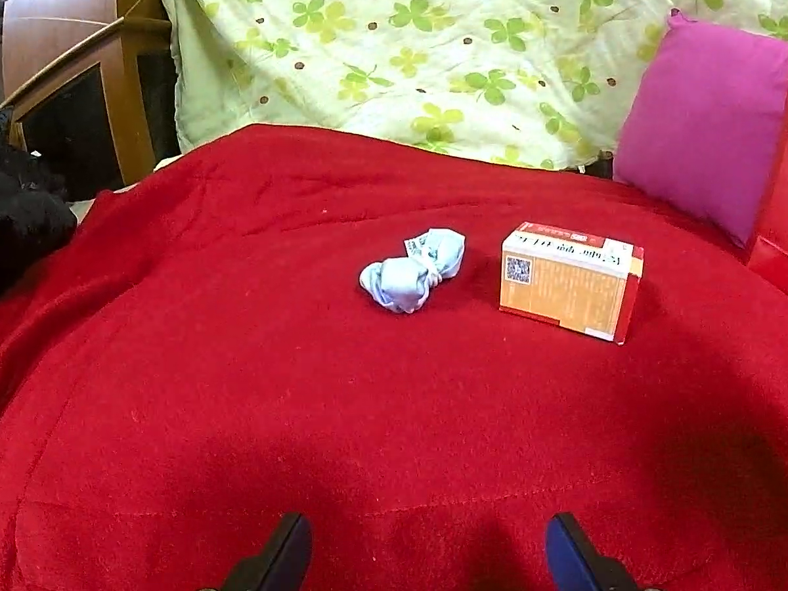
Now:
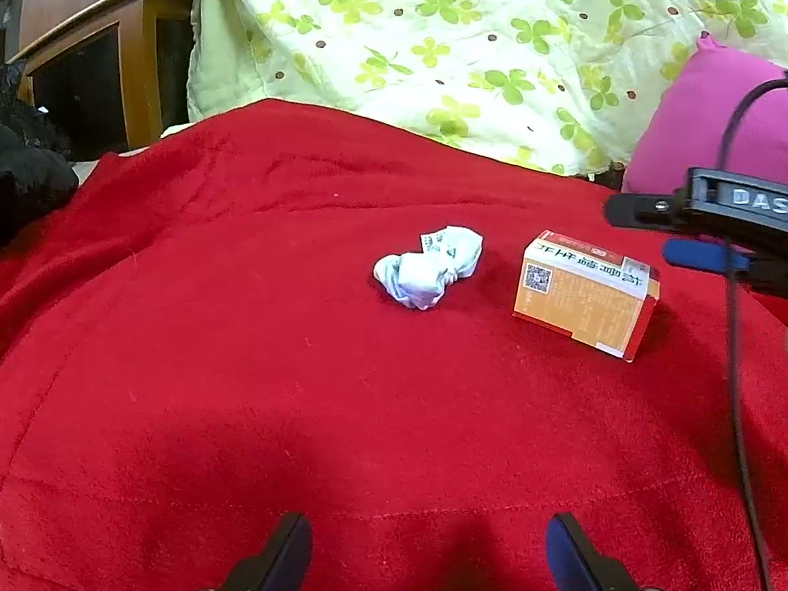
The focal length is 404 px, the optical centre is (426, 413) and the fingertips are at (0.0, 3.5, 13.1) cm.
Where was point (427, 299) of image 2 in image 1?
[411, 301]
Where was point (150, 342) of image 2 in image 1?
[150, 366]
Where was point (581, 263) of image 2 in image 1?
[560, 250]
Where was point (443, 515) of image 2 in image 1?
[437, 509]
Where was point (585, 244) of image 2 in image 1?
[564, 231]
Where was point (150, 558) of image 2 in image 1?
[153, 566]
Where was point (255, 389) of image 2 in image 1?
[250, 401]
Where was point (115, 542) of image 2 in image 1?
[122, 553]
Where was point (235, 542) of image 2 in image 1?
[235, 546]
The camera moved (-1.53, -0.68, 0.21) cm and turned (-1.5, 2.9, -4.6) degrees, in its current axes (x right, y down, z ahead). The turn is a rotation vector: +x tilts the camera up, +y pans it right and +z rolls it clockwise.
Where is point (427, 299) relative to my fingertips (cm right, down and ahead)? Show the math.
Match in image 1: (411, 301)
Lens distortion: small
Corrected for the turn = (411, 301) rotated by (1.5, -2.9, 4.6) degrees = (400, 288)
Shift in x = 400 - 427 = -27 px
Pixels from centre = 400 - 426 = -26 px
Depth = (focal length · move right - pixels from centre · move ahead) / shift = (404 · (-1.53) - (-26) · 0.21) / (-27) = (-618.12 - (-5.46)) / (-27) = -612.66 / (-27) = 22.7 cm
Right of the camera ≈ 0.1 cm
Down from the camera ≈ -6.6 cm
Offset = (right, down, depth) - fingertips = (0.1, -6.6, 22.7) - (0.0, 3.5, 13.1) = (0.1, -10.1, 9.6) cm
Would closing now pinch that exact spot? no
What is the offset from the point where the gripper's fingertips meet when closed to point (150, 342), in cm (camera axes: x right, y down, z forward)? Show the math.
Match in image 1: (150, 366)
Lens distortion: large, but it mostly cancels out here
Corrected for the turn = (150, 366) rotated by (1.5, -2.9, 4.6) degrees = (123, 330)
Shift in x = 123 - 150 = -27 px
Pixels from centre = 123 - 426 = -303 px
Depth = (focal length · move right - pixels from centre · move ahead) / shift = (404 · (-1.53) - (-303) · 0.21) / (-27) = (-618.12 - (-63.63)) / (-27) = -554.49 / (-27) = 20.5 cm
Right of the camera ≈ -17.2 cm
Down from the camera ≈ -4.4 cm
Offset = (right, down, depth) - fingertips = (-17.2, -4.4, 20.5) - (0.0, 3.5, 13.1) = (-17.2, -7.9, 7.4) cm
Would closing now pinch that exact spot? no
